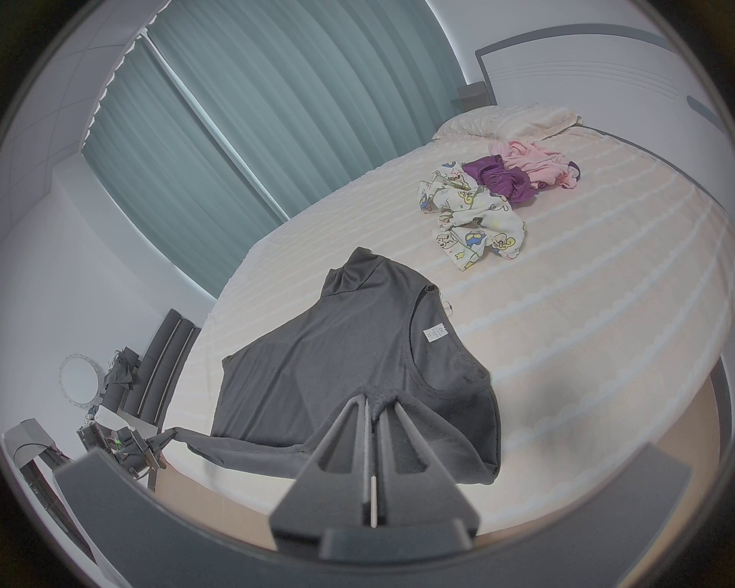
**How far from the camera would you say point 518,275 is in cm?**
Close to 26.4 cm.

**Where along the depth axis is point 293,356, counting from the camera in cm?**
I'd say 38.2 cm.

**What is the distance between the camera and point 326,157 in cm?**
Somewhere near 129.1 cm.

